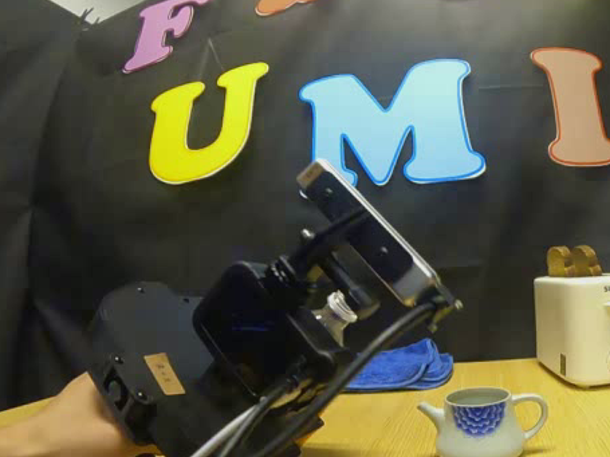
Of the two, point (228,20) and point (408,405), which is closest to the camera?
point (408,405)
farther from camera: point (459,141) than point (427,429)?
yes
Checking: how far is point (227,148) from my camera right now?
89.5 centimeters
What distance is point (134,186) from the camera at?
95.6 centimeters
